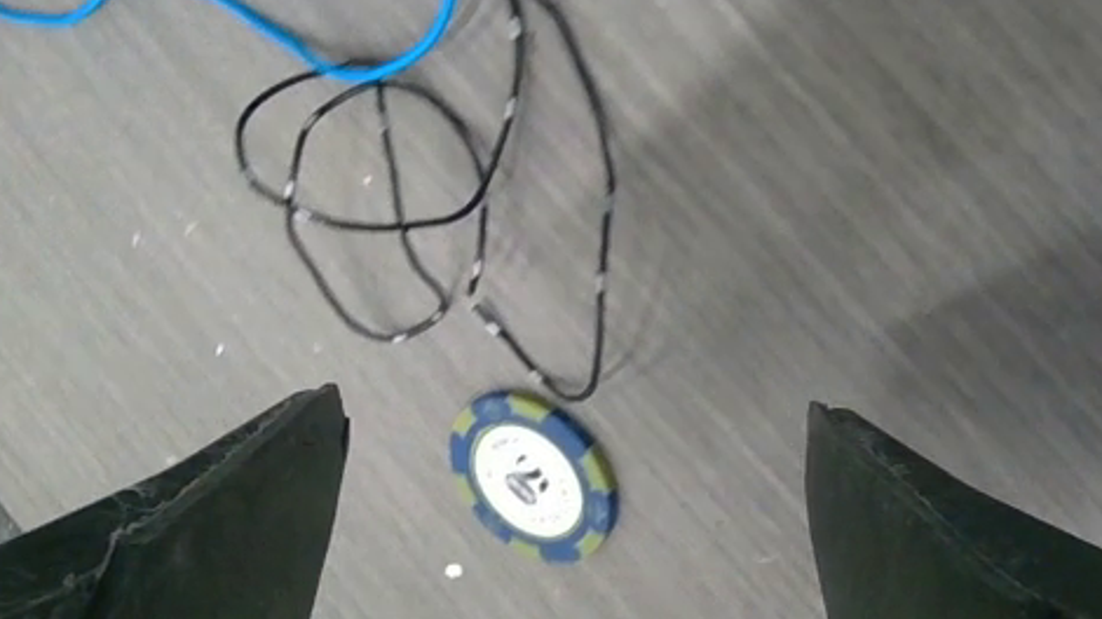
Q1. how wide is the blue-rimmed chip, more than 25 mm?
1: Yes
2: No
A1. 1

